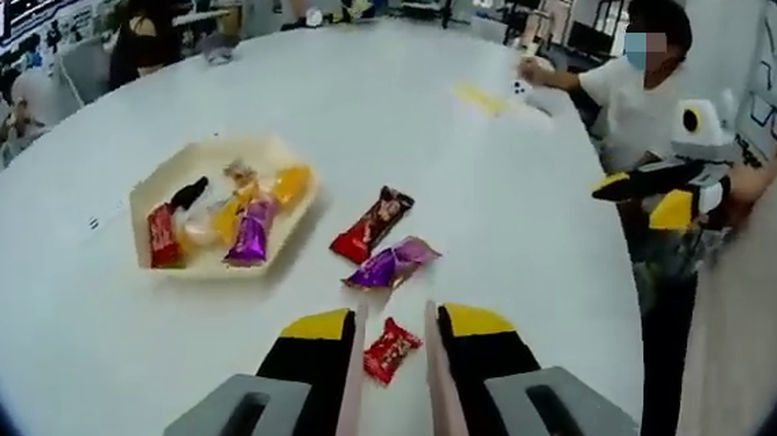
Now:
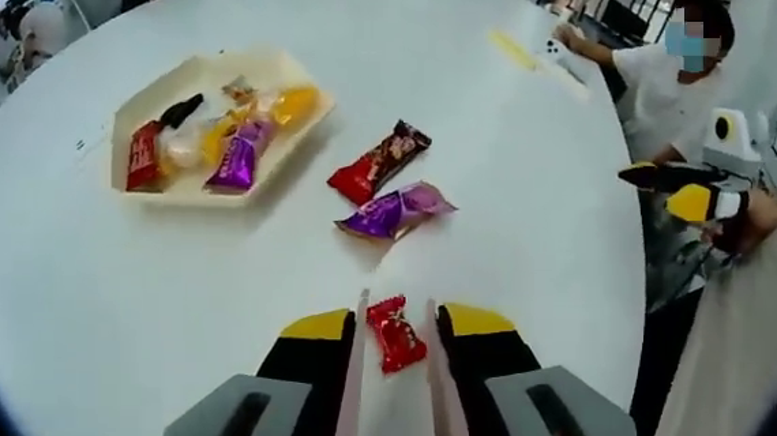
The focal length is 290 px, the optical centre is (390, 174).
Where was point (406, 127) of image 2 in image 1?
[391, 191]
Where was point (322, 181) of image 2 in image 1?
[325, 247]
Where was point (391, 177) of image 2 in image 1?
[383, 237]
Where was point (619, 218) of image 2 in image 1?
[599, 235]
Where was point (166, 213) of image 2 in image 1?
[189, 285]
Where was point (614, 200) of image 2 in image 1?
[593, 220]
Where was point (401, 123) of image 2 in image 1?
[386, 188]
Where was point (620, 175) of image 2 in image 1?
[595, 195]
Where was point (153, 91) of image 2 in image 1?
[160, 175]
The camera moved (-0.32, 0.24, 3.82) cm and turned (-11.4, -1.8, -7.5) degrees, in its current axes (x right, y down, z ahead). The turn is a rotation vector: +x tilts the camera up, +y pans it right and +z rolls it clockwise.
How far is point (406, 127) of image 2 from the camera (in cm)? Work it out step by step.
In image 1: (391, 191)
Lens distortion: small
With the camera's turn undone = (391, 191) rotated by (11.4, 1.8, 7.5) degrees = (402, 134)
Parallax in y = 134 − 127 = 7 px, too small to triangulate
Depth by eye ≈ 26.0 cm
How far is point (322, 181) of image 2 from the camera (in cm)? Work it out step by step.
In image 1: (325, 247)
Lens distortion: small
With the camera's turn undone = (325, 247) rotated by (11.4, 1.8, 7.5) degrees = (331, 180)
Parallax in x = 331 − 322 = 9 px, too small to triangulate
Depth by eye ≈ 22.0 cm
